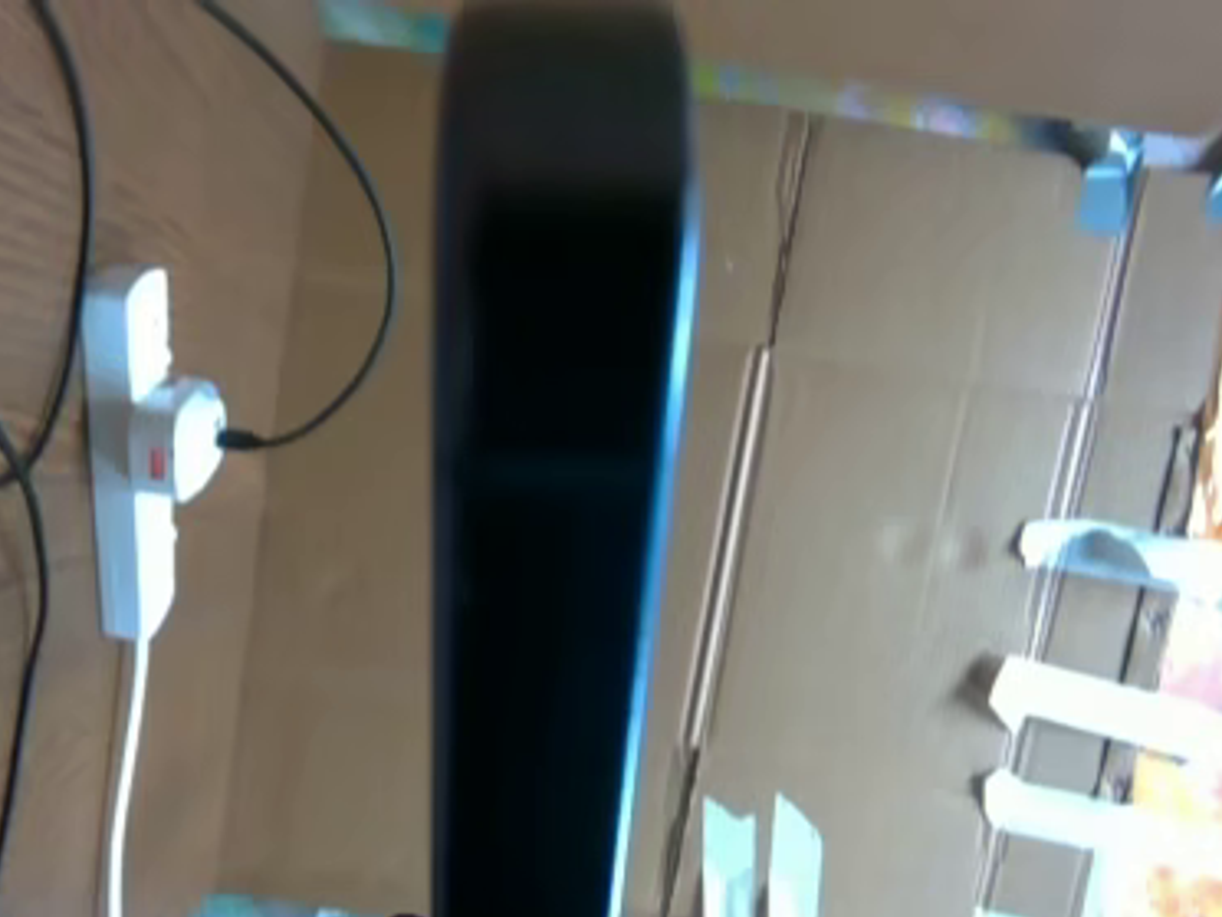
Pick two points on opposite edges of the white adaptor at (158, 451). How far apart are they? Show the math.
Real size ≈ 6.4 cm
Edges: (89, 456), (217, 447)
Apparent size = sqrt((217 - 89)^2 + (456 - 447)^2) = 128 px
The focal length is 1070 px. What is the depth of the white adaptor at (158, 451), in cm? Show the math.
Depth = focal length * real size / apparent size = 1070 * 6.4 / 128 = 53.5 cm
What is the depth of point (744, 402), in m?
0.983
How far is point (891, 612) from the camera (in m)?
1.004
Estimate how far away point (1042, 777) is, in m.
1.020
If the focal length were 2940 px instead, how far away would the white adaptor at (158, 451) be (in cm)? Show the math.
Depth = focal length * real size / apparent size = 2940 * 6.4 / 128 = 147.0 cm
